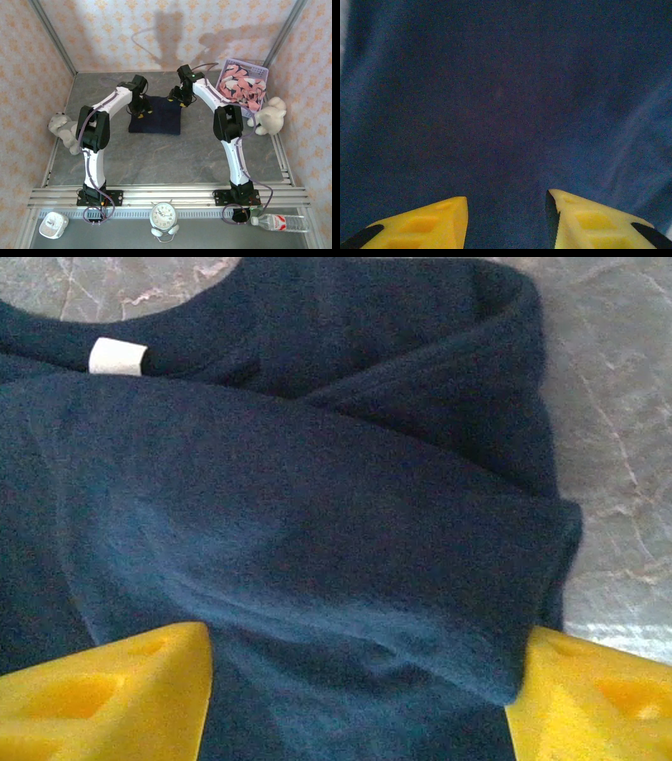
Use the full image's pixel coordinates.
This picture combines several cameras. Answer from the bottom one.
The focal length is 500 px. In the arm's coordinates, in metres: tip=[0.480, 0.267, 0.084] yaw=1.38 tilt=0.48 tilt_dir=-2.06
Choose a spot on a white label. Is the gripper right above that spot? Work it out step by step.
White label: pixel (116, 357)
Going straight down, the gripper lands at: (364, 637)
Offset right in the picture ≈ -0.116 m
Offset up in the picture ≈ 0.043 m
Picture right, in the arm's axes = (cos(yaw), sin(yaw)) = (cos(1.38), sin(1.38)) = (0.190, 0.982)
Picture up, in the arm's axes = (-sin(yaw), cos(yaw)) = (-0.982, 0.190)
Move = offset right · picture right + offset up · picture up = -0.116 · (0.190, 0.982) + 0.043 · (-0.982, 0.190) = (-0.064, -0.106) m
New position = tip + move = (0.480, 0.267) + (-0.064, -0.106) = (0.416, 0.161) m
Length of the move = √((-0.064)² + (-0.106)²) = 0.124 m
Lined up (within 0.02 m)? 0.124 ≥ 0.02, so no
